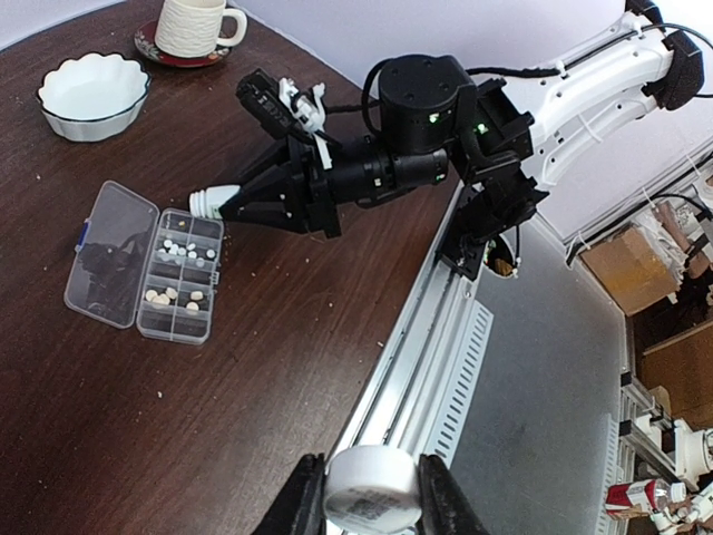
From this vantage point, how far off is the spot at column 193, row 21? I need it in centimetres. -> Its depth is about 39.5 centimetres.
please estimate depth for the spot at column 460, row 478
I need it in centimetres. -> About 36.5 centimetres.
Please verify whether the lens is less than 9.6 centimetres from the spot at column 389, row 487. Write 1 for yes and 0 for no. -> 1
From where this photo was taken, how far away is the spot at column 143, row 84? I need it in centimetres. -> Somewhere near 34.9 centimetres.
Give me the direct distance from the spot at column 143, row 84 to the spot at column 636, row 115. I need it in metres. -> Straight line: 0.572 metres.
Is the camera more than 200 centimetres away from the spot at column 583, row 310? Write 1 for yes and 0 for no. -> 0
